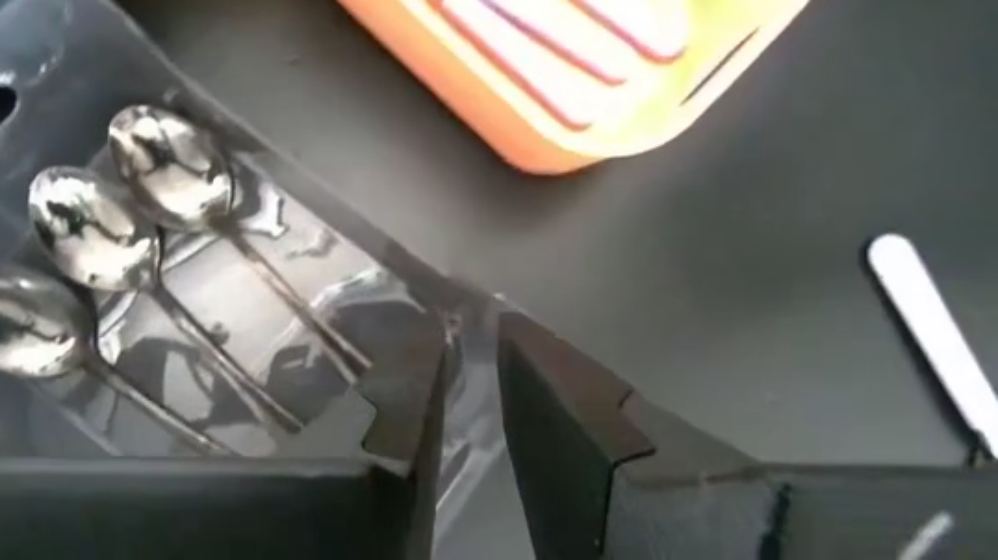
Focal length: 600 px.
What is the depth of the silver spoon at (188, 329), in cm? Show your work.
Real size ≈ 13.6 cm
Endpoints: (36, 177), (286, 427)
Apparent size = √((286 - 36)² + (427 - 177)²) = 354 px
Distance = focal length · real size / apparent size = 600 · 13.6 / 354 = 23.1 cm
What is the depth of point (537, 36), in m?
0.264
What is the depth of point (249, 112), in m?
0.265
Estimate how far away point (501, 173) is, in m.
0.265
